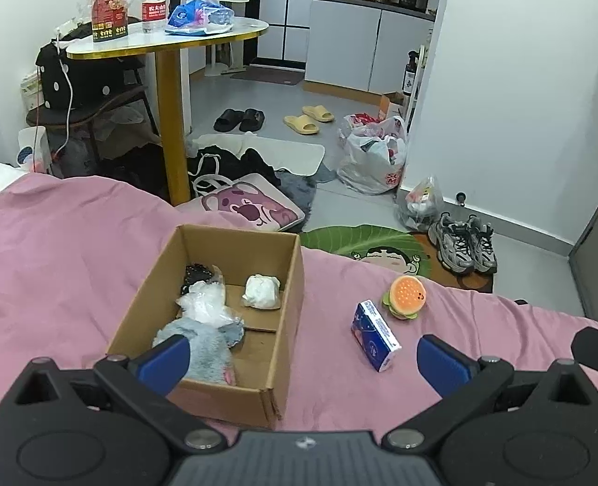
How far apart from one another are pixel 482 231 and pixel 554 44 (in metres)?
0.747

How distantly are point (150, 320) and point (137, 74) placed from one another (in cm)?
127.2

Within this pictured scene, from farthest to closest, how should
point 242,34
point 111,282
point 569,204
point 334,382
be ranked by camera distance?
point 569,204 → point 242,34 → point 111,282 → point 334,382

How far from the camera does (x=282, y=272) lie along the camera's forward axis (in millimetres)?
414

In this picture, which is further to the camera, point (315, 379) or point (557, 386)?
point (315, 379)

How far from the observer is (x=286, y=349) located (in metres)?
0.308

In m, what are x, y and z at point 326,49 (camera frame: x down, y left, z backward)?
(-1.353, -0.185, -2.139)

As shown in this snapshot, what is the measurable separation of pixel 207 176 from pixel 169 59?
50.7 centimetres

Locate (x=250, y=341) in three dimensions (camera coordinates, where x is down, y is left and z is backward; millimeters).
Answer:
(111, 55, -376)

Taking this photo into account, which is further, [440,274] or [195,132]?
[195,132]

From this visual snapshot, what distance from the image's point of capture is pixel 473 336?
39.3 centimetres

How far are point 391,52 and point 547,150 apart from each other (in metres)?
1.379

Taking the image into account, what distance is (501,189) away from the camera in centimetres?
121.2

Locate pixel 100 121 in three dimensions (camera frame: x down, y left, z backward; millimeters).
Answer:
(-535, 860, -1256)

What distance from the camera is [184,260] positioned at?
41.6 cm

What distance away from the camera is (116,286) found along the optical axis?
420mm

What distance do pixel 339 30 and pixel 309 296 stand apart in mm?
2199

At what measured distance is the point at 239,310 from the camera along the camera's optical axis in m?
0.404

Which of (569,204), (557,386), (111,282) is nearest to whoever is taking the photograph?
(557,386)

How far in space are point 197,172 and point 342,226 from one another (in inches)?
22.46

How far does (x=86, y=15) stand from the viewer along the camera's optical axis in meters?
0.583

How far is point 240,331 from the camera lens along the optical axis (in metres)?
0.364

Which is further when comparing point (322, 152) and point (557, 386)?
point (322, 152)
